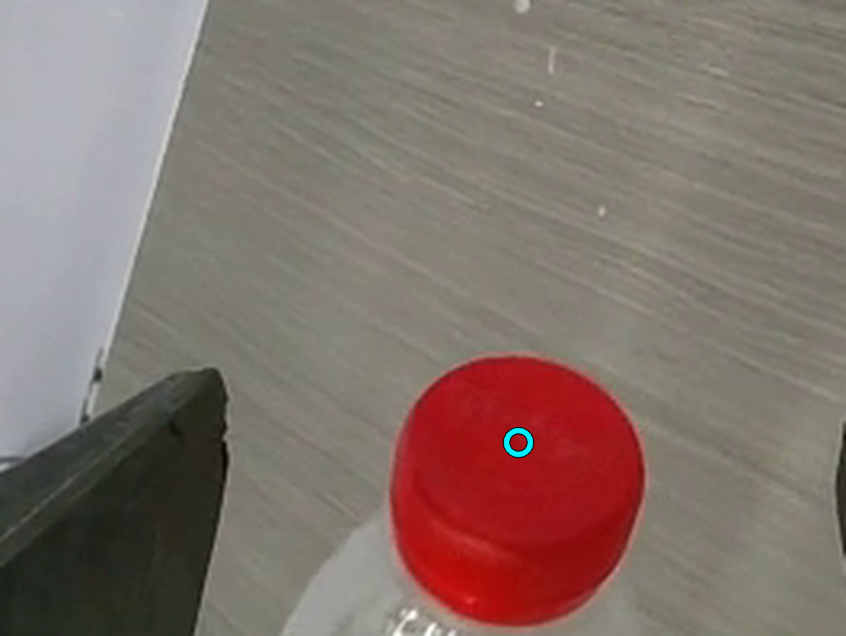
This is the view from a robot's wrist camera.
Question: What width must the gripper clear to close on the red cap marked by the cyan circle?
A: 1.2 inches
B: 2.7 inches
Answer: A: 1.2 inches

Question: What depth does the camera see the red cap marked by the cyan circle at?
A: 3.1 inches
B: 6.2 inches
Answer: B: 6.2 inches

